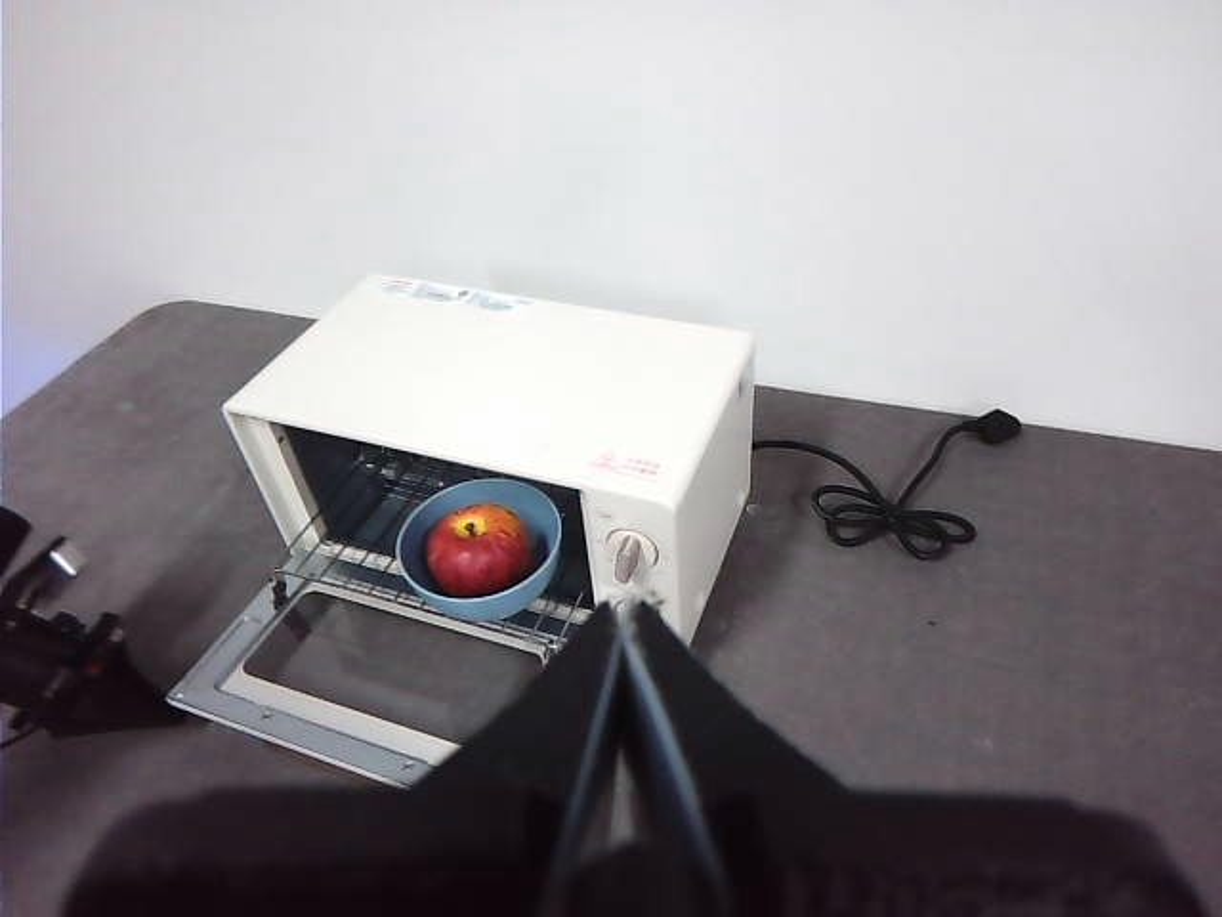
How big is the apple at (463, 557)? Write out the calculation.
Real span ≈ 7.4 cm
Opposite edges: (431, 574), (525, 527)
Span in pixels = sqrt((525 - 431)^2 + (574 - 527)^2) = 105 px
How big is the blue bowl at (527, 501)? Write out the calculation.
Real span ≈ 11.5 cm
Opposite edges: (396, 549), (558, 549)
Span in pixels = 558 - 396 = 162 px
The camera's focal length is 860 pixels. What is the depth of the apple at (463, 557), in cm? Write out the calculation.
Depth = focal length * real span / span in pixels = 860 * 7.4 / 105 = 60.6 cm
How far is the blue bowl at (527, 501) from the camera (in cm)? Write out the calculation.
Depth = focal length * real span / span in pixels = 860 * 11.5 / 162 = 61.0 cm
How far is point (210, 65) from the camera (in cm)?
89.7
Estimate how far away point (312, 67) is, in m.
0.864
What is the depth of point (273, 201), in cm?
99.5
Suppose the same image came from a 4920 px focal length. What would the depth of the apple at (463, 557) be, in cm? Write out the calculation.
Depth = focal length * real span / span in pixels = 4920 * 7.4 / 105 = 346.7 cm
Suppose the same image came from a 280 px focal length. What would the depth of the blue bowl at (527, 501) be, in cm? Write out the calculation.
Depth = focal length * real span / span in pixels = 280 * 11.5 / 162 = 19.9 cm
